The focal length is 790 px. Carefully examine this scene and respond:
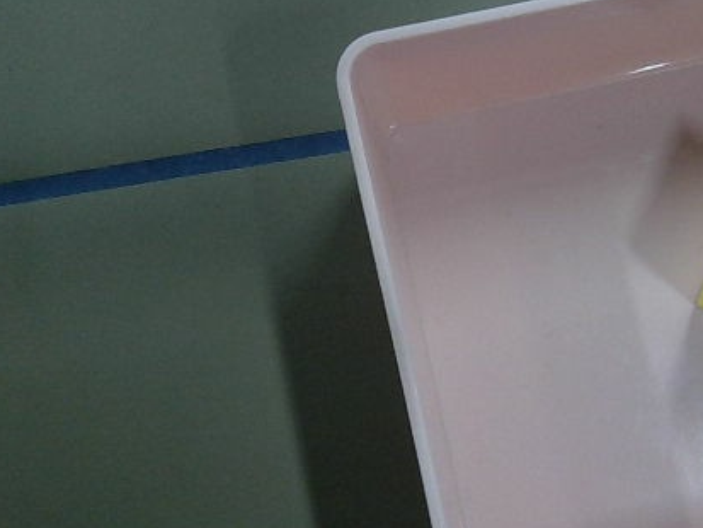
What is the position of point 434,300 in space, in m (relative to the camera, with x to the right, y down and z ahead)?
(0.037, 0.016, 0.346)

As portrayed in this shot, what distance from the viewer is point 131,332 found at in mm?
357

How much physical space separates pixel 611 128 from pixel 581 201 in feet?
0.118

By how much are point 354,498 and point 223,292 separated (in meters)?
0.105

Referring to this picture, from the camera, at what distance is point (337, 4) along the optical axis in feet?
1.162

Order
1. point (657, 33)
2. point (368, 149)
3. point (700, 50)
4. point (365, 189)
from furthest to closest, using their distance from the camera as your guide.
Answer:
1. point (700, 50)
2. point (657, 33)
3. point (368, 149)
4. point (365, 189)

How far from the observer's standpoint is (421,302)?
346 mm

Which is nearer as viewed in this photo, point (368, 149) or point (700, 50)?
point (368, 149)

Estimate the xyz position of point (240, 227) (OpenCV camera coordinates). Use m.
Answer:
(-0.049, -0.016, 0.355)

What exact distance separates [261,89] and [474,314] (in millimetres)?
138

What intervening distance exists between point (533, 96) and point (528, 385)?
12.7cm

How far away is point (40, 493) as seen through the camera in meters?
0.358

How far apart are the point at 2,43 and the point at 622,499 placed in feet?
1.114

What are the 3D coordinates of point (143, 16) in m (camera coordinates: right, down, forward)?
(-0.094, -0.112, 0.360)

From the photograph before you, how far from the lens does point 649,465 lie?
0.337 metres

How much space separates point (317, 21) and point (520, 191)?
0.119 metres

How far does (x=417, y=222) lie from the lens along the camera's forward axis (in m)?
0.347

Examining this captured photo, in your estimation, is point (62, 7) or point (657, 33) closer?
point (657, 33)

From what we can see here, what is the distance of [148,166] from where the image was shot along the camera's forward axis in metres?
0.358

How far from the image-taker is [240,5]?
1.173 ft

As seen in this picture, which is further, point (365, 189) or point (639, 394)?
point (639, 394)

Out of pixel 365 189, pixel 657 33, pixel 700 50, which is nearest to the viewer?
pixel 365 189

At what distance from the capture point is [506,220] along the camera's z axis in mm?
344
